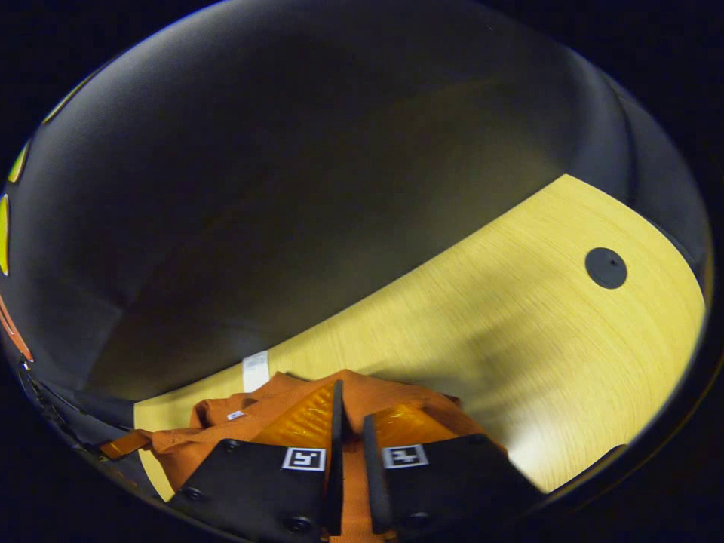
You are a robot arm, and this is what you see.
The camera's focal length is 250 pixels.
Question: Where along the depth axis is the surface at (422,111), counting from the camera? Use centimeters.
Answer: Around 13.4 centimeters.

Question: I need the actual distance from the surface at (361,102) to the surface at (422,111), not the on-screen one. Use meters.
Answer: 0.049 meters

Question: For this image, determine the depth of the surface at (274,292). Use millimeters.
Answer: Roughly 213 millimeters from the viewpoint.

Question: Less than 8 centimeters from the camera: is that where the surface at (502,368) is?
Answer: no

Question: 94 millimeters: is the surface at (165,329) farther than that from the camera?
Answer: yes

